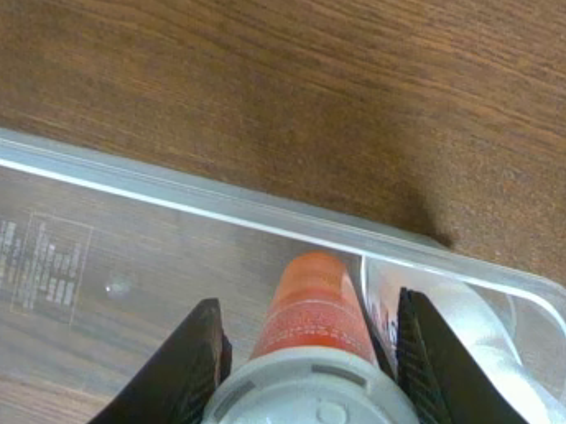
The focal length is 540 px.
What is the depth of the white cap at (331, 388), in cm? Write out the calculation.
True size ≈ 2.6 cm
Endpoints: (218, 388), (398, 388)
Apparent size = 398 - 218 = 180 px
Depth = focal length * true size / apparent size = 540 * 2.6 / 180 = 7.8 cm
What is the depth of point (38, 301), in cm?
25.1
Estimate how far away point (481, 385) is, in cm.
6.3
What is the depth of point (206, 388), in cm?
8.0
